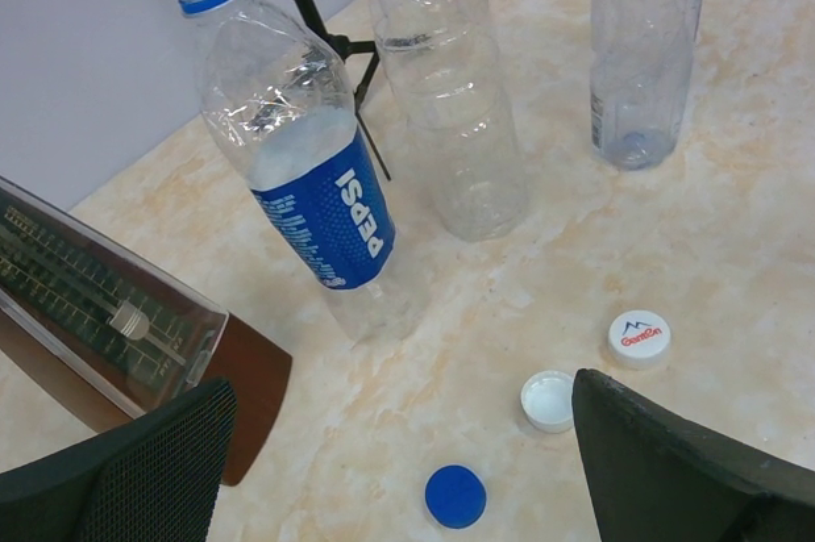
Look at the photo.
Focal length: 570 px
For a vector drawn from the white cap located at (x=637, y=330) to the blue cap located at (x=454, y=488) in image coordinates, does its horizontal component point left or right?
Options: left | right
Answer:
left
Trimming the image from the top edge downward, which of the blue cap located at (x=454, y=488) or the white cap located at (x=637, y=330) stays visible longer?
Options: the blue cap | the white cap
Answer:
the blue cap
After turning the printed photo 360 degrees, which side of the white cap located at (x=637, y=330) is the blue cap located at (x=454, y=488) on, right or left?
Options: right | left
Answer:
left
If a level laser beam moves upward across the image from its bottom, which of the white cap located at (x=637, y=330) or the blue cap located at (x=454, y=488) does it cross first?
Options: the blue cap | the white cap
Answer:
the blue cap
